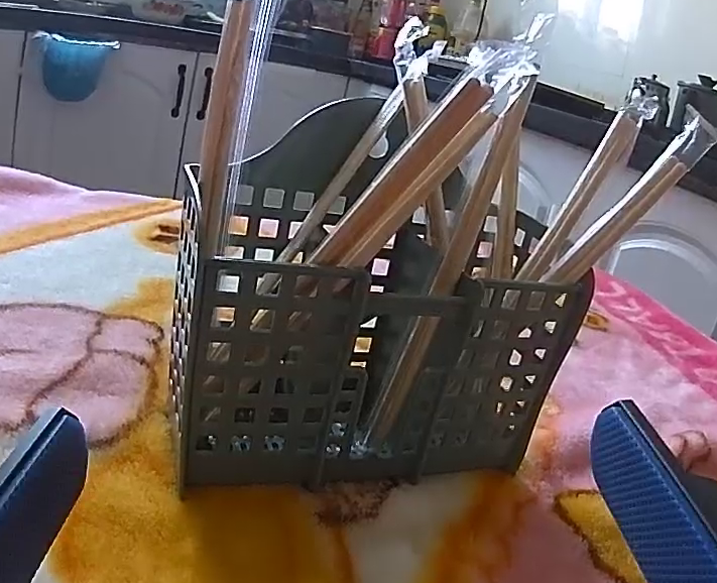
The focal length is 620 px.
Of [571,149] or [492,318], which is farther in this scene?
[571,149]

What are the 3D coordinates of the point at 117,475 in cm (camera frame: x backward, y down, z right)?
(-24.2, 7.9, -10.1)

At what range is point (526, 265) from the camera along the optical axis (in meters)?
0.284

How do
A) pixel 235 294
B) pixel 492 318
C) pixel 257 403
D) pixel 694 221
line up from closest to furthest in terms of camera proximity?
pixel 235 294 < pixel 257 403 < pixel 492 318 < pixel 694 221

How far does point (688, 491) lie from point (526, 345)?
195 mm

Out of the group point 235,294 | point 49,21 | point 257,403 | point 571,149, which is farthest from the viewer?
point 49,21

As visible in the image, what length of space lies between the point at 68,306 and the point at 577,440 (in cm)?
31.8

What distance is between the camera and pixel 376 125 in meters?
0.274

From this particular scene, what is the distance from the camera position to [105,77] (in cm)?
126.5

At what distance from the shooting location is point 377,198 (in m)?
0.216

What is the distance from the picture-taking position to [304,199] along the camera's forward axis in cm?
28.6

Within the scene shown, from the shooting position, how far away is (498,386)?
0.283 metres

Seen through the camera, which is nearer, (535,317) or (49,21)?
(535,317)

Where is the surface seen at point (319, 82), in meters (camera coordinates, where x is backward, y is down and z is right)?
(-1.538, -0.538, -0.099)

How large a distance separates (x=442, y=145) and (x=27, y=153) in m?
1.322

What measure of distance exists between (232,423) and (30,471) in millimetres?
158

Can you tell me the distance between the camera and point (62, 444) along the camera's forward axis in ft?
0.318

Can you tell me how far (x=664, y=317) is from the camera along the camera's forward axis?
60.7cm

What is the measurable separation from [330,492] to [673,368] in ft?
1.203

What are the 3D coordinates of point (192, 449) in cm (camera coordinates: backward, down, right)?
(-23.8, 6.4, -6.6)

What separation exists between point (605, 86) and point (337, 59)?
735mm

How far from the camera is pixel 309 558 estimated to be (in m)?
0.227

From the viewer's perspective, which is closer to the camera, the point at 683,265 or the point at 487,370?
the point at 487,370
